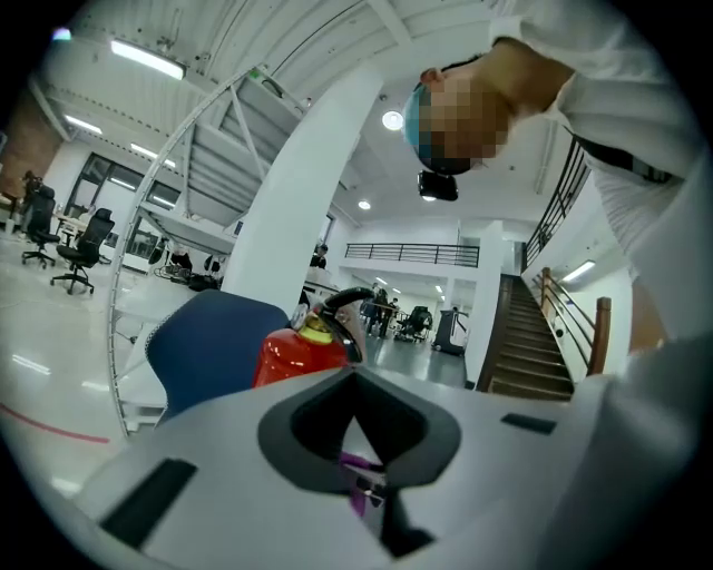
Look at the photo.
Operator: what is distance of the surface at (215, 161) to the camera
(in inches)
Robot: 25 in
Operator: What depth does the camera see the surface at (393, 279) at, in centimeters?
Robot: 675 cm
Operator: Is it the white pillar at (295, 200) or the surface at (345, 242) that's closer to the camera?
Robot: the white pillar at (295, 200)
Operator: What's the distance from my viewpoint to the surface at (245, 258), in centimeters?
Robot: 47 cm
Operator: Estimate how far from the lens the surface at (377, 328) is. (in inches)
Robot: 156 in
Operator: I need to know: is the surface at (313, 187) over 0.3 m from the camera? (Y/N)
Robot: Y
